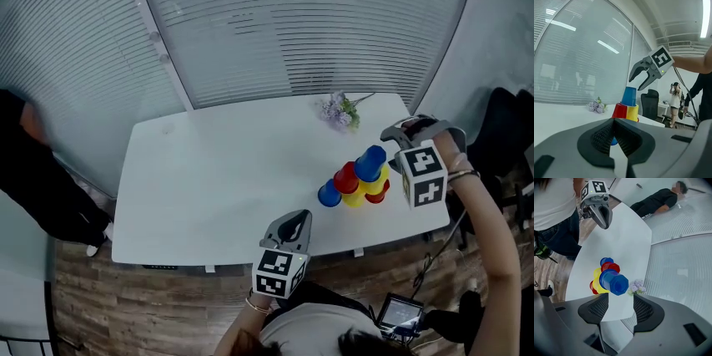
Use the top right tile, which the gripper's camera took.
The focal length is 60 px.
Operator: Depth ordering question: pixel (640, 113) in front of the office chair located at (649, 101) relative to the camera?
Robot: No
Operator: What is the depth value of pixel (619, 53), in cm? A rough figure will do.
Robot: Roughly 80 centimeters
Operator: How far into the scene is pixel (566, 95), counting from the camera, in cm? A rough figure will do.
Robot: Roughly 41 centimeters
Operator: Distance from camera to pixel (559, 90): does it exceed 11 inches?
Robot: Yes
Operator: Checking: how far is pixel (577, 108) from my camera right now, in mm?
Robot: Roughly 412 millimeters
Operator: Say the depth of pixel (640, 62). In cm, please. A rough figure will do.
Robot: Roughly 27 centimeters
